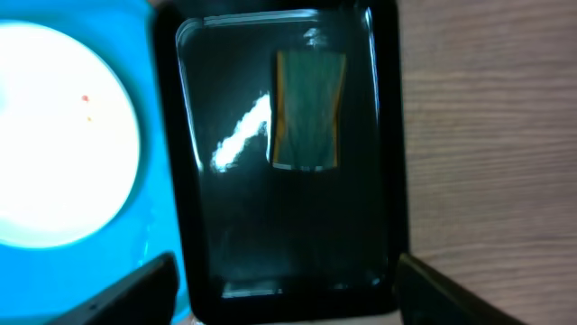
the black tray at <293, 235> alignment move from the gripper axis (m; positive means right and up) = 0.01, -0.11
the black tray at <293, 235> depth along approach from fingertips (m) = 0.15
